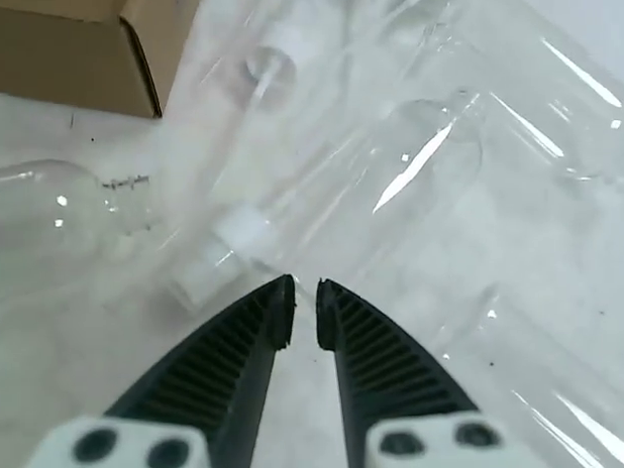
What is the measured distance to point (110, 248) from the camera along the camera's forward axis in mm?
179

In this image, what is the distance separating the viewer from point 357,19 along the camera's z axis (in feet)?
0.764

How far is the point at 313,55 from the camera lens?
22.1 centimetres

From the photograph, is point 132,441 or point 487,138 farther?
point 487,138

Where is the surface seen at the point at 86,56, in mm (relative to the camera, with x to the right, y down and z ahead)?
(-80, -63, 164)

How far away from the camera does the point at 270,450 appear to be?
160 mm

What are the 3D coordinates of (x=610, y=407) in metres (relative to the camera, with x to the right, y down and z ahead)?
(0.116, 0.067, 0.174)

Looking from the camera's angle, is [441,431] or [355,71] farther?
[355,71]

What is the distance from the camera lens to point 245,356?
0.103 m

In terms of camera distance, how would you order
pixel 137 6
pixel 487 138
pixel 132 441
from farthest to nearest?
1. pixel 487 138
2. pixel 137 6
3. pixel 132 441

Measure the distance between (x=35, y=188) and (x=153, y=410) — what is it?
13.9cm

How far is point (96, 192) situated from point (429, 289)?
14.1cm

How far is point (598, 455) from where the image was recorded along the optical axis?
167 millimetres

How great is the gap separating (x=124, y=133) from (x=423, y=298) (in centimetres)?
14.3

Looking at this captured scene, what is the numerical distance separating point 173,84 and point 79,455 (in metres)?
0.172

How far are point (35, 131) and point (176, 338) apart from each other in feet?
0.350

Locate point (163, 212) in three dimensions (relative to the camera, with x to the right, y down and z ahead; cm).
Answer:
(-6.0, -0.9, 18.6)

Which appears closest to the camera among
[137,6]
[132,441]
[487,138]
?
[132,441]

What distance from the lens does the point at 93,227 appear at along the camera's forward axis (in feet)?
0.594

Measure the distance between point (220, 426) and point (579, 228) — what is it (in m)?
0.185

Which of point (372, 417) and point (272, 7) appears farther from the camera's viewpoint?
point (272, 7)

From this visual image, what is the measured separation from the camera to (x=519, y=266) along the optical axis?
19.2 cm

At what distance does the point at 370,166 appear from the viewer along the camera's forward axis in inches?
7.94
